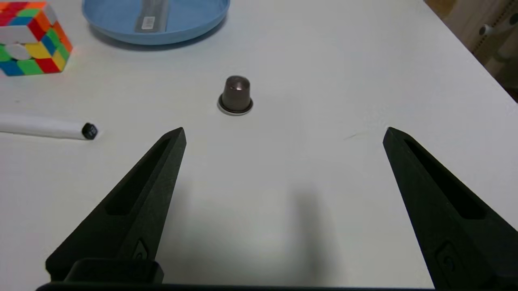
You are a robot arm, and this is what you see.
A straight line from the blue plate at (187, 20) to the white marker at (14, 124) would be 25.0cm long.
